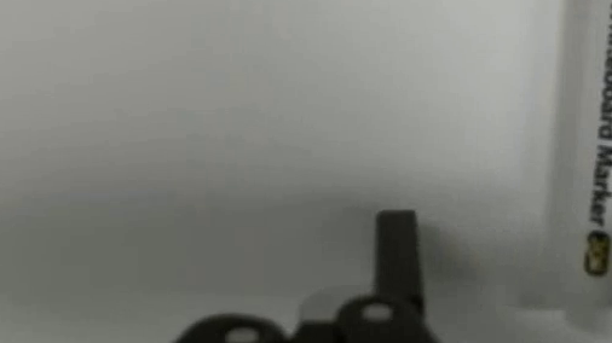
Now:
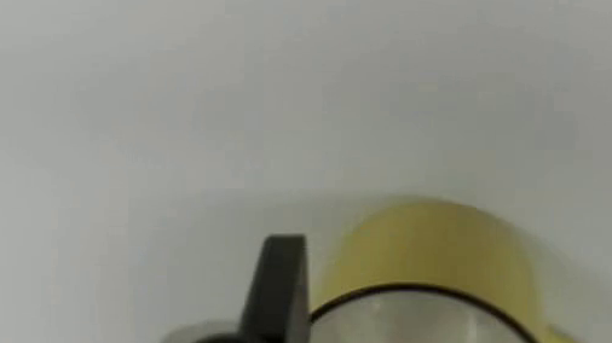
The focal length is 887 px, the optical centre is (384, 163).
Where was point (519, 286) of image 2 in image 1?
out of view
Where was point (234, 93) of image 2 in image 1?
out of view
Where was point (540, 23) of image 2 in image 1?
out of view
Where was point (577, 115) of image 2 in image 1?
out of view
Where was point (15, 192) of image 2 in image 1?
out of view
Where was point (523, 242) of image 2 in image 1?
out of view
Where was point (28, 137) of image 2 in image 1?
out of view
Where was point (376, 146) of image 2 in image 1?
out of view
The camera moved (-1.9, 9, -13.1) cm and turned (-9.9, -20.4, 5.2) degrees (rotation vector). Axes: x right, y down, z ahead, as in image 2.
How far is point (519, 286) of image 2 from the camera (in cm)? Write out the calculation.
In image 1: out of view, so can't triangulate
Depth by eye ≈ 30.4 cm
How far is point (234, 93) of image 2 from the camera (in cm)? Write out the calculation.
In image 1: out of view, so can't triangulate
Depth by eye ≈ 33.7 cm
